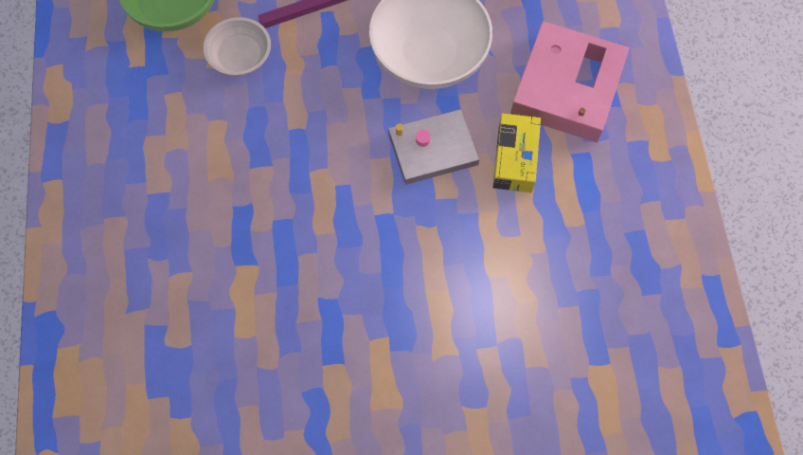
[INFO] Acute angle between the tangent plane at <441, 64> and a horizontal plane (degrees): 2
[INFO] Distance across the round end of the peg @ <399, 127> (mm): 9
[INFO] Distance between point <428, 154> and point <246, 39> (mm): 281
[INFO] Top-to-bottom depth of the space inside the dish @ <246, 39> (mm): 17
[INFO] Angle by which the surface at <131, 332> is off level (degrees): 0
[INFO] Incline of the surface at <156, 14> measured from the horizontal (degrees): 0
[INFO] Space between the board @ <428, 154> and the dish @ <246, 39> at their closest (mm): 175
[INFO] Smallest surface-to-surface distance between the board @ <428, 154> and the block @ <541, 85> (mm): 59
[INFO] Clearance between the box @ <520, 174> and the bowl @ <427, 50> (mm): 61
